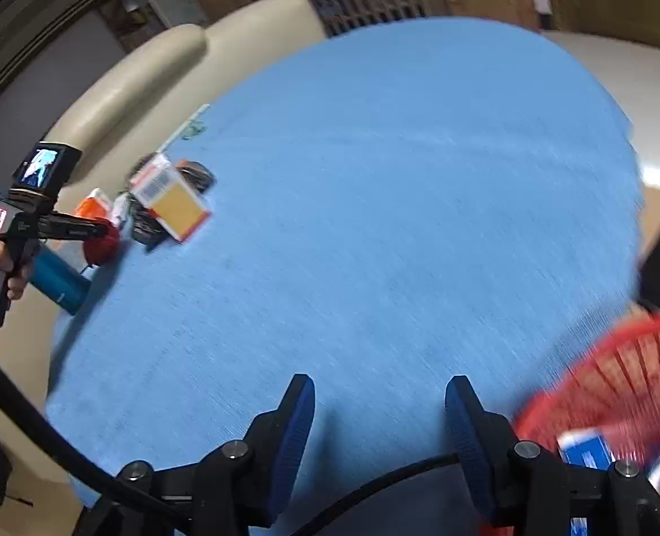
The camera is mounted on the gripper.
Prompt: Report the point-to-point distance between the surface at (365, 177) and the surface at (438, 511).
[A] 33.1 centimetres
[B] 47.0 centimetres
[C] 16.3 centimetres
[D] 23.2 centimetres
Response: D

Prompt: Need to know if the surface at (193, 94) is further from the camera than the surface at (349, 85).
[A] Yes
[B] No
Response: A

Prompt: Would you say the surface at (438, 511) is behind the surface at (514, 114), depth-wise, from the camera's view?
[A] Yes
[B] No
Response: B

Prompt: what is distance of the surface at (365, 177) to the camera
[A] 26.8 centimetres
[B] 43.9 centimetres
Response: A

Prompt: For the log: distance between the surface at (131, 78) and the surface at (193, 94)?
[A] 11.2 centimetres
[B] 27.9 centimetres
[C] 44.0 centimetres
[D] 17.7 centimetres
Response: D

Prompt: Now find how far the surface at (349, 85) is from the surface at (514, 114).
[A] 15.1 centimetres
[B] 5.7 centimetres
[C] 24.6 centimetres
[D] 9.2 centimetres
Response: C

